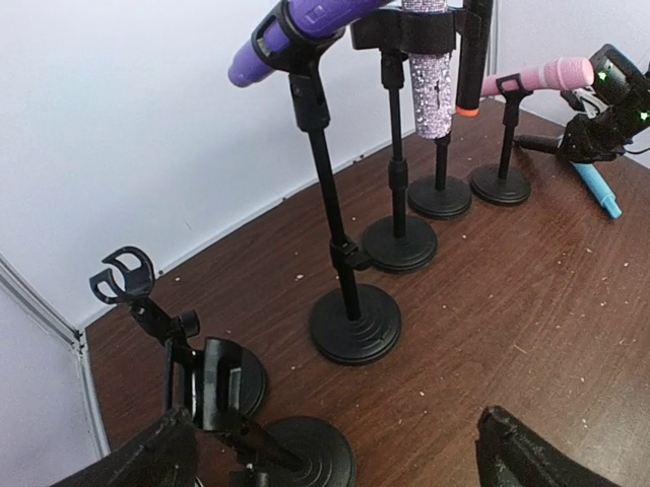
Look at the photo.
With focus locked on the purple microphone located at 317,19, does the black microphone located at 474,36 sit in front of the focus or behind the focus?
Behind the focus.
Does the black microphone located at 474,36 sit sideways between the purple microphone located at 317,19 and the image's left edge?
No.
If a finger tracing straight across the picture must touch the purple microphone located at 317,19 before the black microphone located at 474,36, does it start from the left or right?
Left.
